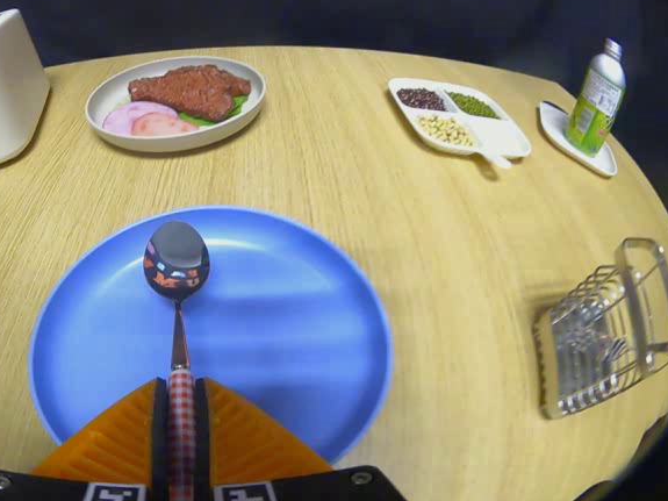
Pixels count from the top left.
What's the camera depth reading for pixel (x=42, y=335)?
=> 169 mm
What's the camera depth reading for the spoon at (x=178, y=284)?
=> 192 mm
What's the camera depth reading for pixel (x=353, y=215)?
=> 310 mm
What's the camera depth reading for pixel (x=329, y=416)?
=> 193 mm
What's the camera depth reading for the blue plate at (x=288, y=319)?
=> 232 mm
What's the camera depth reading for pixel (x=37, y=108)?
=> 334 mm
Which has more distance from the camera: pixel (x=428, y=198) or pixel (x=286, y=36)?
=> pixel (x=286, y=36)
